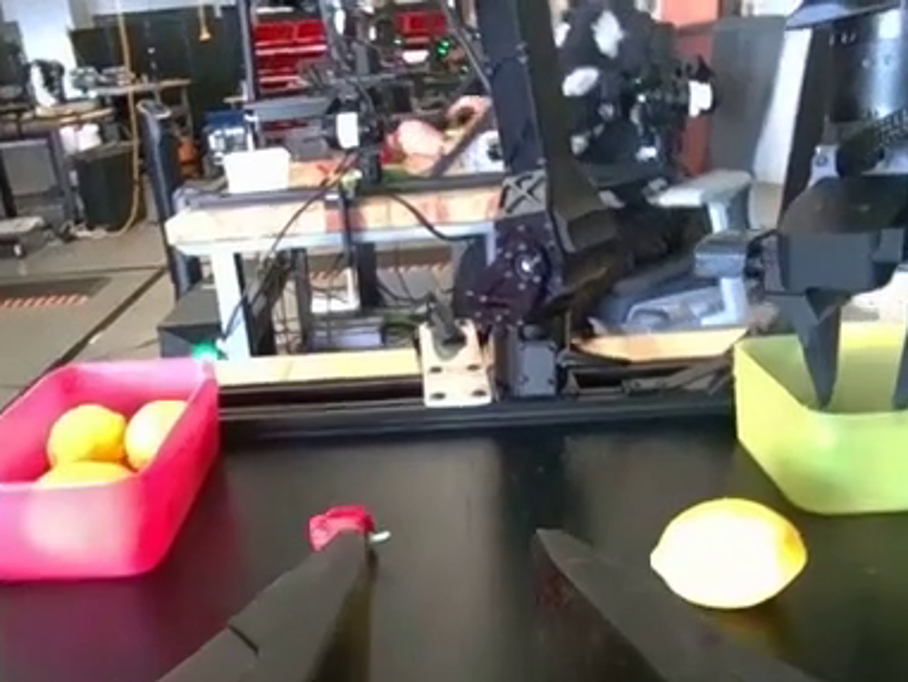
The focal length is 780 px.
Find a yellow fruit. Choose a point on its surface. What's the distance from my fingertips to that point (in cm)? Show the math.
Where the fingertips would meet: at (460, 570), depth ≈ 11.0 cm
Yellow fruit: at (730, 552), depth ≈ 36.4 cm
Forward = object depth - fingertip depth = 36.4 - 11.0 = 25.4 cm
Right of the fingertips ≈ 15.2 cm
Down from the fingertips ≈ 3.6 cm
Distance = √(forward² + right² + down²) = √(25.4² + 15.2² + 3.6²) = 29.8 cm
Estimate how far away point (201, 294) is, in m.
2.22
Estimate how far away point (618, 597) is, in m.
0.08
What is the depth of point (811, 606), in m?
0.38
